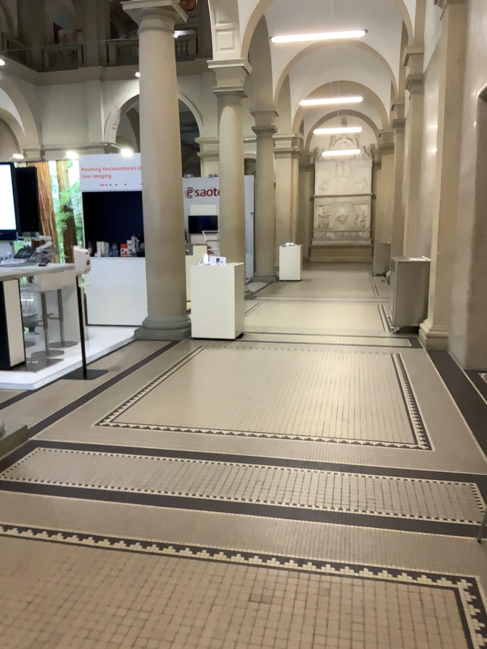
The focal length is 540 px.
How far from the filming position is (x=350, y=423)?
401cm

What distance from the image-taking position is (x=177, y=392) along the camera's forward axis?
4762 mm

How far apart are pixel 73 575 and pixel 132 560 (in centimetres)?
25

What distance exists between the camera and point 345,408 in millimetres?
4328

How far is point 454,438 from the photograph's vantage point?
145 inches

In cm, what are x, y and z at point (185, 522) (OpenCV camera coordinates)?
(-28, 101, 268)

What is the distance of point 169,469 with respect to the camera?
3.27 metres

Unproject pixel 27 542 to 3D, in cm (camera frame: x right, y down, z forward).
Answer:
(-99, 104, 250)

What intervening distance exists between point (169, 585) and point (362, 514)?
105cm

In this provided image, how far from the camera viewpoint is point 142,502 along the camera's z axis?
288cm

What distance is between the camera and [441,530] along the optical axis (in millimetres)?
2582

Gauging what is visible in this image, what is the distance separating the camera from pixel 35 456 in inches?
135

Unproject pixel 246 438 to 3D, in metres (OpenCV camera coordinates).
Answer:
(0.02, 0.84, 3.75)

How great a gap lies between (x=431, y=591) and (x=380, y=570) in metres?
0.22

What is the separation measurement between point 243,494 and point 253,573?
2.29 feet

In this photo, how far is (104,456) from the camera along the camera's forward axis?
11.3ft
